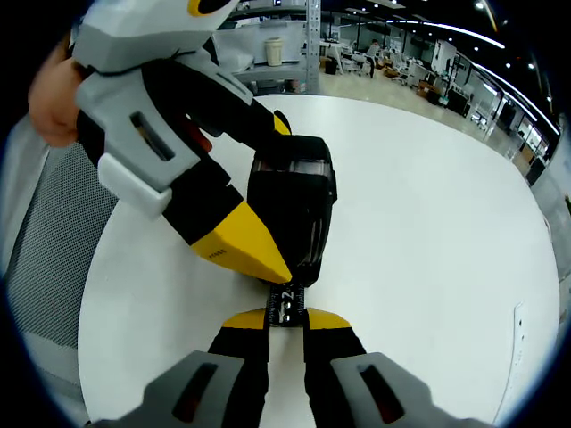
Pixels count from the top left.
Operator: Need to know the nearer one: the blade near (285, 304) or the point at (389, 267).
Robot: The blade near (285, 304).
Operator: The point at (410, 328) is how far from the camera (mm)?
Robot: Roughly 111 millimetres.
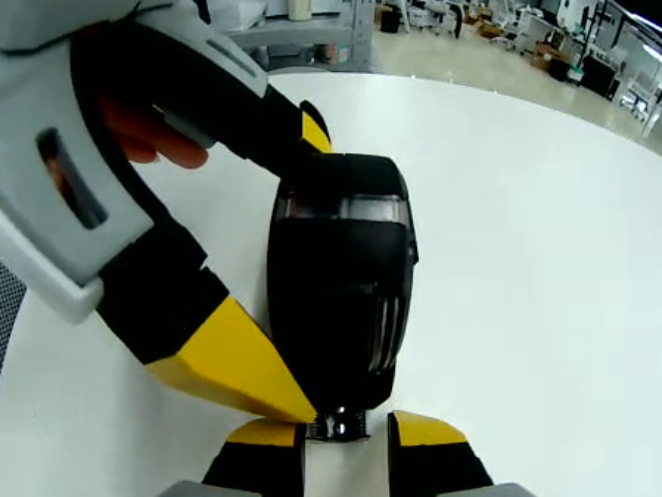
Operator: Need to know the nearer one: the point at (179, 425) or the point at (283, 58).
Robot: The point at (179, 425).
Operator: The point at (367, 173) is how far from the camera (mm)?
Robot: Roughly 92 millimetres.
